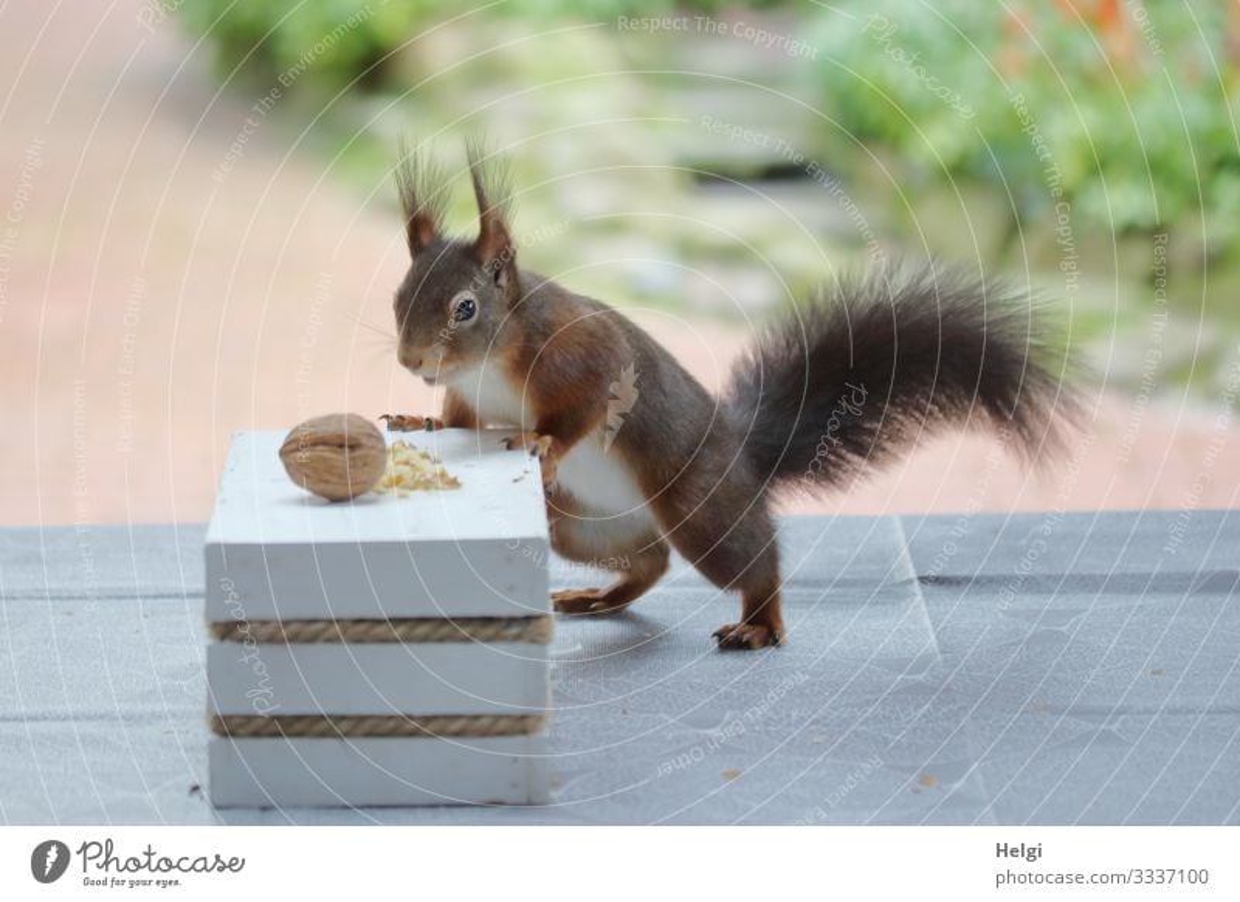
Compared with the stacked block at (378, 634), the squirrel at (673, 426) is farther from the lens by 17 centimeters.
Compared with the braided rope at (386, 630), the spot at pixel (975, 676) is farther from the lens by 15 centimeters.
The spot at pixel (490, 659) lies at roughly 98 centimeters from the camera.
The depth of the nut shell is 101 centimeters.
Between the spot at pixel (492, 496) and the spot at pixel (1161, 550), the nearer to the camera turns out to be the spot at pixel (492, 496).
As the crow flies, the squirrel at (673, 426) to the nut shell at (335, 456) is 19 centimeters.
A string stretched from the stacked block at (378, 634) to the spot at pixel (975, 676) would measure 28 centimeters.
